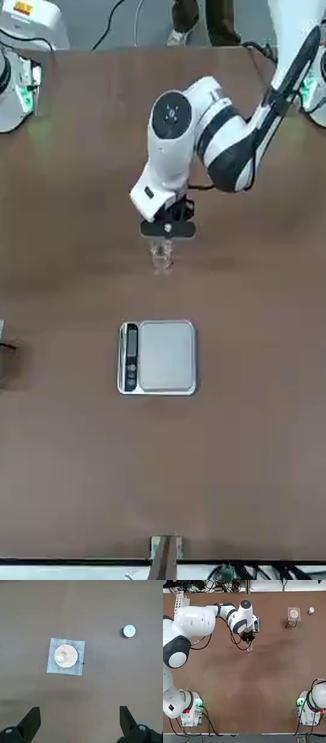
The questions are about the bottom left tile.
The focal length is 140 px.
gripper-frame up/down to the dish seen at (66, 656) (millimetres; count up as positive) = +29
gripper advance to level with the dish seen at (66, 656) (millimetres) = 329
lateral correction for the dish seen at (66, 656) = left
